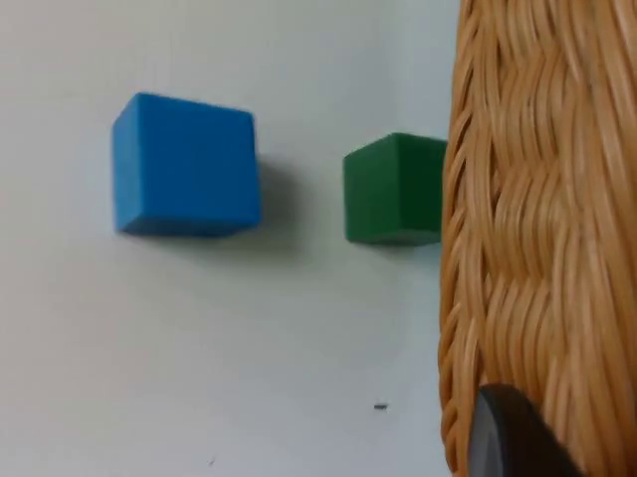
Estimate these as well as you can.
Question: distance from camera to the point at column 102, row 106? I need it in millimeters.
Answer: The z-distance from the camera to the point at column 102, row 106 is 288 millimeters.

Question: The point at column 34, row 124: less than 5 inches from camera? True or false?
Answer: false

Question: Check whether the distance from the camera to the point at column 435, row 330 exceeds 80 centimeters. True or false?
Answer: false

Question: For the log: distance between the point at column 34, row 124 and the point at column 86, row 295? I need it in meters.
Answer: The distance of the point at column 34, row 124 from the point at column 86, row 295 is about 0.079 meters.

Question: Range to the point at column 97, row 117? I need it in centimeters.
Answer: In camera coordinates, the point at column 97, row 117 has a depth of 28.6 centimeters.

